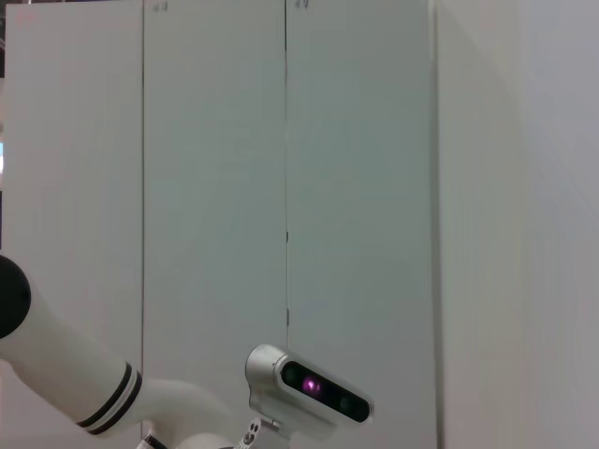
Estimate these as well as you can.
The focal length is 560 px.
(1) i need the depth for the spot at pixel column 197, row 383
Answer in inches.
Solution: Estimated at 55.9 inches.
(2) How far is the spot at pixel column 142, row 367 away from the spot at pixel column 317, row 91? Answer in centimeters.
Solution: Estimated: 82.4 centimeters.
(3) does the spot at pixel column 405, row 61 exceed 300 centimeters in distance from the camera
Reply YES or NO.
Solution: NO
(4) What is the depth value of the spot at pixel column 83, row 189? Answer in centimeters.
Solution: Roughly 146.6 centimeters from the viewpoint.
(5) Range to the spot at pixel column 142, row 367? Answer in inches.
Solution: Estimated at 56.7 inches.
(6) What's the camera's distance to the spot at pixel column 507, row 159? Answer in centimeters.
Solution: 97.2 centimeters or so.
